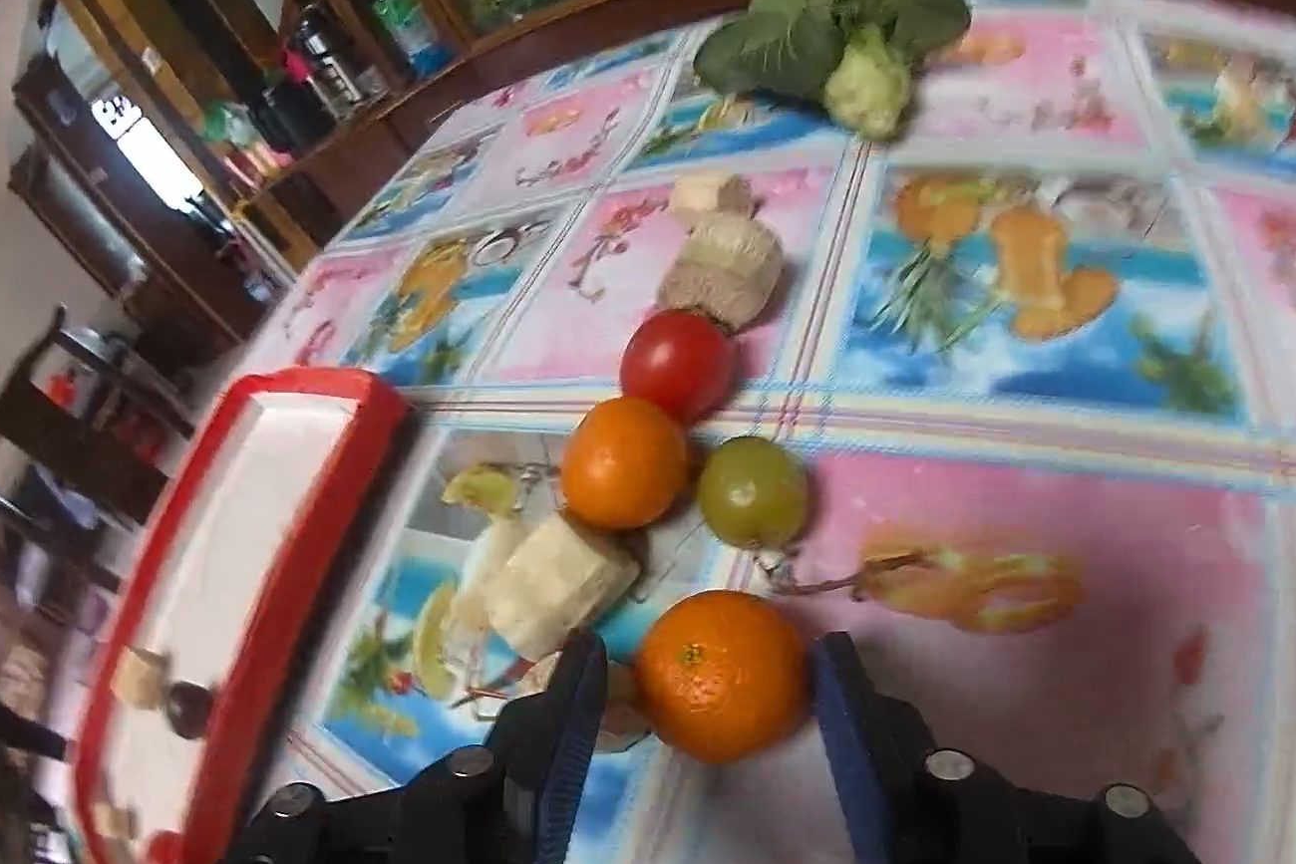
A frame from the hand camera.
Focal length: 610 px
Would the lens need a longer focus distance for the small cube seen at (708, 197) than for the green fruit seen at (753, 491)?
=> yes
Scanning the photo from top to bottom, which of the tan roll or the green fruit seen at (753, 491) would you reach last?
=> the green fruit
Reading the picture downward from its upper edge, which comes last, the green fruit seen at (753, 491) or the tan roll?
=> the green fruit
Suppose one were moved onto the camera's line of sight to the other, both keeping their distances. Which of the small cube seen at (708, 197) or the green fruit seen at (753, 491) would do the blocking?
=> the green fruit
